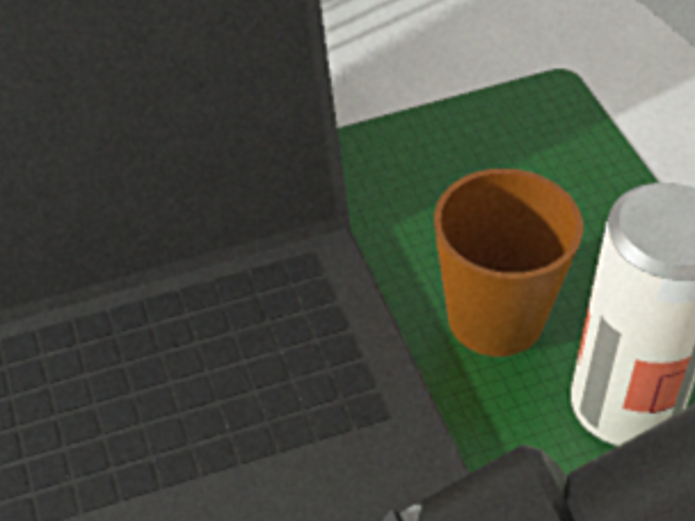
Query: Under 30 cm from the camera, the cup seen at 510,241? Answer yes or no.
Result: no
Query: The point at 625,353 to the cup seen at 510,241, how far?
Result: 11.5 cm
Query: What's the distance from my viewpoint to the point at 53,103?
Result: 60.2 cm
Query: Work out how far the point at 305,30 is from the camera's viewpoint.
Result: 62.6 cm
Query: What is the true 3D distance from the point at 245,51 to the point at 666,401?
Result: 25.6 cm
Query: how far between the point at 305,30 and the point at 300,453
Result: 20.5 cm
